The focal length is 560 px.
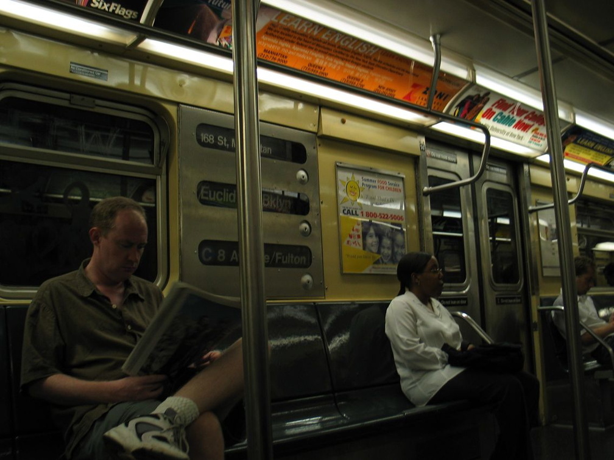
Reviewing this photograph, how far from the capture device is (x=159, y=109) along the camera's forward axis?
116 inches

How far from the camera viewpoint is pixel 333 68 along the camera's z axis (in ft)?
12.1

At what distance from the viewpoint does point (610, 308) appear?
20.5ft

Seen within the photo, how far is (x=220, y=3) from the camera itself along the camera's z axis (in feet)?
9.81

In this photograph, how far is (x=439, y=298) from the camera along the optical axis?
4.43 meters

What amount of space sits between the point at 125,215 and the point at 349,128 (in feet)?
6.69

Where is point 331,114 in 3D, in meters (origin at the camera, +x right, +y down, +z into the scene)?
(0.17, -0.78, 3.79)

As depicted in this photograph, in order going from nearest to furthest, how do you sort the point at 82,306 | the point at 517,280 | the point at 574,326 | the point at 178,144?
the point at 574,326 → the point at 82,306 → the point at 178,144 → the point at 517,280

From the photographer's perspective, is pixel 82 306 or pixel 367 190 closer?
pixel 82 306

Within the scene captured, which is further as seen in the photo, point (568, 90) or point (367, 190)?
point (568, 90)

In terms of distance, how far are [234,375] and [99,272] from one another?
0.74 metres

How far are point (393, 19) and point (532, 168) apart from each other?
8.97ft

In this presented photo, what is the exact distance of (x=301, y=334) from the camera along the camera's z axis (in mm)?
3174

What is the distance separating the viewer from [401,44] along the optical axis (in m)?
3.88

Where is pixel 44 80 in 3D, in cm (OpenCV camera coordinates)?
(-118, -68, 255)

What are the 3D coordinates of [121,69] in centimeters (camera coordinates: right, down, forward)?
(-92, -80, 279)

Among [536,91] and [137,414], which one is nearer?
[137,414]

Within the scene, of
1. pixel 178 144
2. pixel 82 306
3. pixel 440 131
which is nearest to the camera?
pixel 82 306

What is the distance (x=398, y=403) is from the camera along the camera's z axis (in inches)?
129

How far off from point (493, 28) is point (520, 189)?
82.6 inches

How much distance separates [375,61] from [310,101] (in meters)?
0.59

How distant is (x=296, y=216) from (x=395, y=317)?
0.86 metres

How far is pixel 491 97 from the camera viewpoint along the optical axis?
4.70 m
